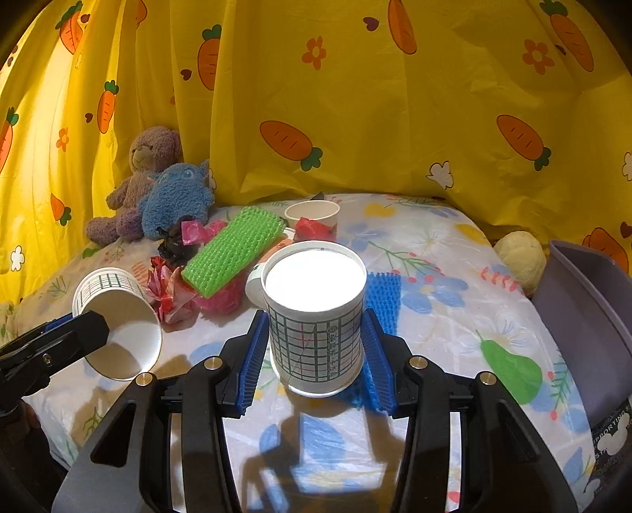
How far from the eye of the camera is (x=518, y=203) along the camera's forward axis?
420mm

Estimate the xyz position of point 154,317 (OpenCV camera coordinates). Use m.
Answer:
(-0.089, 0.033, 0.112)

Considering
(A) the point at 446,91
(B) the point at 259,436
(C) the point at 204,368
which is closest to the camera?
(C) the point at 204,368

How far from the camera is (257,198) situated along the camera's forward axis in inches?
21.44

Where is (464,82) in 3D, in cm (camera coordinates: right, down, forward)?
(32.3, -37.9, 34.4)

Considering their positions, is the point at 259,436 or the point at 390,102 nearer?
the point at 259,436

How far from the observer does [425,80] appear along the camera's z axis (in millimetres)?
315

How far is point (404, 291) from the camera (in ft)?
0.905

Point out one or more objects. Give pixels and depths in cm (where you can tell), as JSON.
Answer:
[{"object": "beige ball", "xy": [519, 255], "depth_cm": 33.9}, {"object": "blue plush toy", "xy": [176, 199], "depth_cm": 47.5}, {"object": "brown teddy bear", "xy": [136, 180], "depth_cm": 54.3}, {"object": "plain paper cup", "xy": [314, 213]}, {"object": "green foam net", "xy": [233, 249]}, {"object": "grey bin", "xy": [588, 312]}]

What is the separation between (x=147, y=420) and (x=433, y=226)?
43.3 cm

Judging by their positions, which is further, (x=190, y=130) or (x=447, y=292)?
(x=190, y=130)

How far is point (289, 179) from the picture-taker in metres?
0.575

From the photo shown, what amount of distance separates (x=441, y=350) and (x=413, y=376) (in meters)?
0.161

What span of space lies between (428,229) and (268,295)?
0.350m

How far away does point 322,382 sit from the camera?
0.127 m

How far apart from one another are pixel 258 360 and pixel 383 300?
0.624 ft

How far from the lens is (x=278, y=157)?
54.8 centimetres

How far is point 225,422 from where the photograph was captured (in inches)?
6.02
